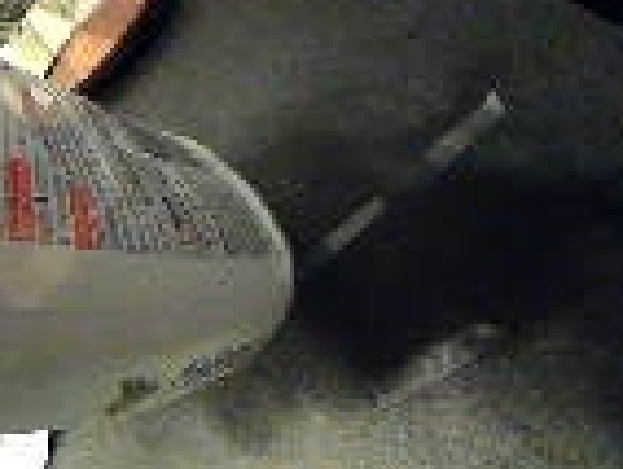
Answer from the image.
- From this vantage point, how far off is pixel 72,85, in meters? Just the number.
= 0.298
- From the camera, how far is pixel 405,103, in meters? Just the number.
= 0.153
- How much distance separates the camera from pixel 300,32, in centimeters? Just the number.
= 20.1
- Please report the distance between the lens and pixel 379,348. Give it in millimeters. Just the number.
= 126
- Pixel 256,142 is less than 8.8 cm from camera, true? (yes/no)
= No.
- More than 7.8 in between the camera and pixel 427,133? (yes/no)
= No.
